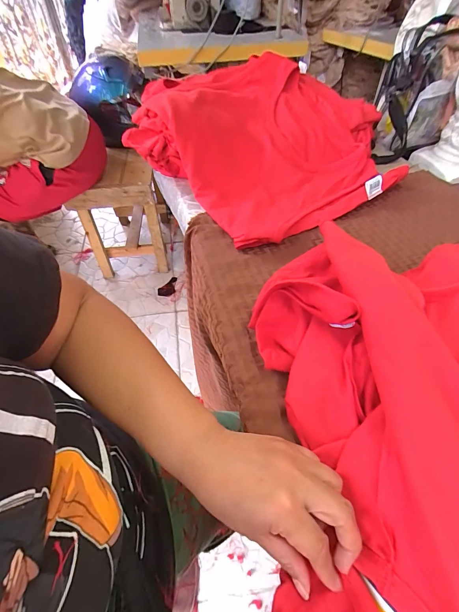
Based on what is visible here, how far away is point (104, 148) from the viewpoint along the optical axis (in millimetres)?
1048

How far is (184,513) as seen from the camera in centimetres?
35.3

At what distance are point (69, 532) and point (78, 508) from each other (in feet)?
0.043

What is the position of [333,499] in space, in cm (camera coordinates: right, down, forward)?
(7.1, 13.3, 20.5)

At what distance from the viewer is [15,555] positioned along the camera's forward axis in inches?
5.72

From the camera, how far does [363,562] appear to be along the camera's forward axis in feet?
0.685

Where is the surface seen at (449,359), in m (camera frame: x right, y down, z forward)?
(0.177, 0.043, 0.240)

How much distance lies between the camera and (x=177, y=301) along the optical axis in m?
1.255

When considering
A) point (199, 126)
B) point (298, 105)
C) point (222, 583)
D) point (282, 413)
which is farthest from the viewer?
point (222, 583)

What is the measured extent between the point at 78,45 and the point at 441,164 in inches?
90.08

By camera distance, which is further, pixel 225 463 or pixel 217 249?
pixel 217 249

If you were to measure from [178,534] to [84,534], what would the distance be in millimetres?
197

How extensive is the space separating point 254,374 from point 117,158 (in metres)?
1.101

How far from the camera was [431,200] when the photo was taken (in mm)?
509

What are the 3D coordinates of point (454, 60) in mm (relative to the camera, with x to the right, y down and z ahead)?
(422, -461, 561)

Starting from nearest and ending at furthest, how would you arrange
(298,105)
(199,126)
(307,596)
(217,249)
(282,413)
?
1. (307,596)
2. (282,413)
3. (217,249)
4. (199,126)
5. (298,105)

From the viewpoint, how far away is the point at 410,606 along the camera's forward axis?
0.180 m

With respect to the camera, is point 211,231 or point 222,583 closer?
point 211,231

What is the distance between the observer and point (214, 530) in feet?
1.313

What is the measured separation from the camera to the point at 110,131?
3.504 ft

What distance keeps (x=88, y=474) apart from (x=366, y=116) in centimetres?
75.5

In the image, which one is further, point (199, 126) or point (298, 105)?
point (298, 105)

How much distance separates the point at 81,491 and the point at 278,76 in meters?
0.765
